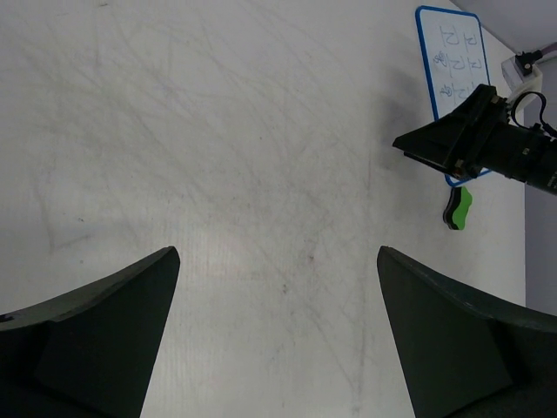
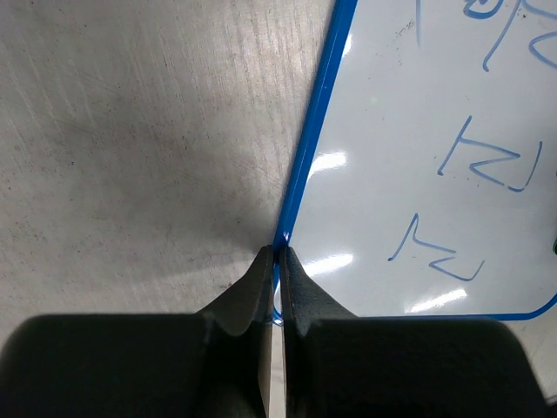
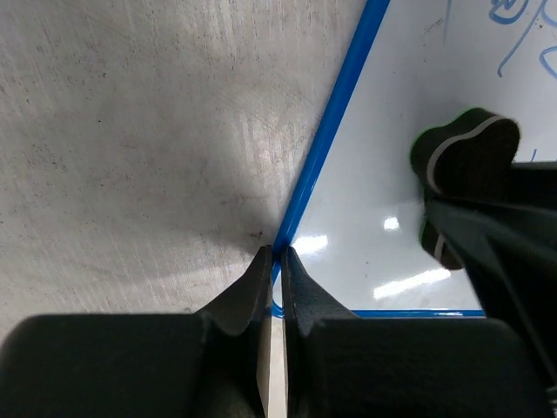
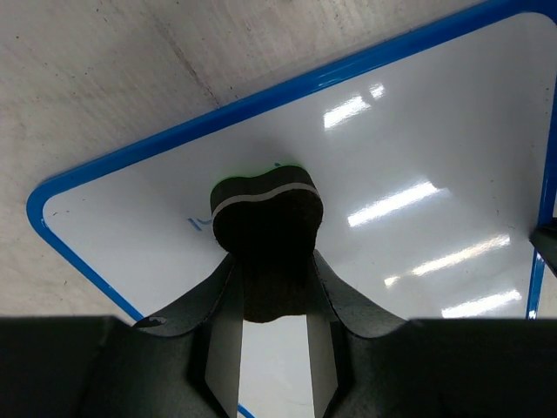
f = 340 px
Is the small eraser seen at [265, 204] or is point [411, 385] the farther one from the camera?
The small eraser seen at [265, 204]
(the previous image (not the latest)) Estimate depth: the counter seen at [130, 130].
10.9 cm
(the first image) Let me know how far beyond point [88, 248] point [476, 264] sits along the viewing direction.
32.5 cm
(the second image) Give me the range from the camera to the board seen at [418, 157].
14.3 cm
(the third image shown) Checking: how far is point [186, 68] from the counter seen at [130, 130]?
2.6 cm
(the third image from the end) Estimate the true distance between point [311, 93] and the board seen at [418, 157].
5.6 cm
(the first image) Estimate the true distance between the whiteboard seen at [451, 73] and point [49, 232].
64.0 cm
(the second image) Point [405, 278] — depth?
17.7 cm
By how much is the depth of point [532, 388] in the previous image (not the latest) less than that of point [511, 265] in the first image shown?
64.9 cm
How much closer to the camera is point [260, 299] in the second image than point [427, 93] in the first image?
45.4 cm
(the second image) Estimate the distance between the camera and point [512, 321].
21.0 cm
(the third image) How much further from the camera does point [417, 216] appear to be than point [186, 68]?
6.3 cm
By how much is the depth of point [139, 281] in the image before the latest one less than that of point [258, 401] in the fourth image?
12.6 cm
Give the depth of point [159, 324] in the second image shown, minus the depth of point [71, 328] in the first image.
-4.2 cm
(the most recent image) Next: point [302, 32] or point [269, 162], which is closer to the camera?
Point [302, 32]
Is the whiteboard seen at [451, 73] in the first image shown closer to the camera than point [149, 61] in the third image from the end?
Nope
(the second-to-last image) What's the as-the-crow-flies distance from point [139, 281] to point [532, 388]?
13.6 cm
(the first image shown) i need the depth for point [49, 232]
26.4 cm
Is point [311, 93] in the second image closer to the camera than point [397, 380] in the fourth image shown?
Nope
